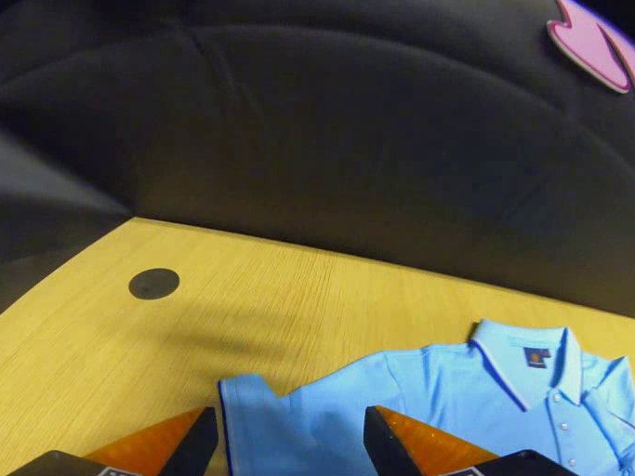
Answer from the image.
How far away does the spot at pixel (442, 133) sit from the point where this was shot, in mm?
Roughly 220 mm from the viewpoint.

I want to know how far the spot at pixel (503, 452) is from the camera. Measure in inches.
That's 5.2 in.

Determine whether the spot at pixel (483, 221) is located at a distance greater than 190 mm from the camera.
Yes.

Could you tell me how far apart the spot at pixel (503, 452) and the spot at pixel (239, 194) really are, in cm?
Around 36.2 cm.

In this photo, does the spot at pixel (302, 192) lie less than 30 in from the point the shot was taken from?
Yes.

